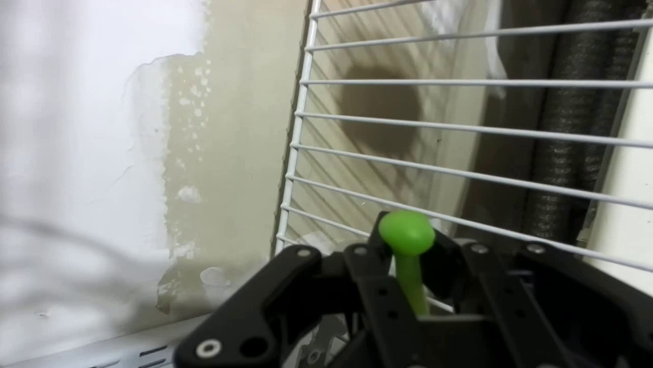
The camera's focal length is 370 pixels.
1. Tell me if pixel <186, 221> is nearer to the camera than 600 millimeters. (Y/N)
Y.
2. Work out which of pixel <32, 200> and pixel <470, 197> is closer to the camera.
Pixel <32, 200>.
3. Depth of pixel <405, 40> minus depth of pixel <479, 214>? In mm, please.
Looks like -539 millimeters.
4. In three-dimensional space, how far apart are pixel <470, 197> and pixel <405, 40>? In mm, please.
About 542 millimeters apart.
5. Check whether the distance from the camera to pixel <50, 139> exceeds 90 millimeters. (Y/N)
Y.
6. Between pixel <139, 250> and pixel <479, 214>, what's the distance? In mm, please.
About 685 millimeters apart.
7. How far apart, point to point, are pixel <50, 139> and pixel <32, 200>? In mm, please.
Best guess: 36 millimeters.
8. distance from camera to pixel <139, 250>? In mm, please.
Pixel <139, 250> sits about 260 millimeters away.
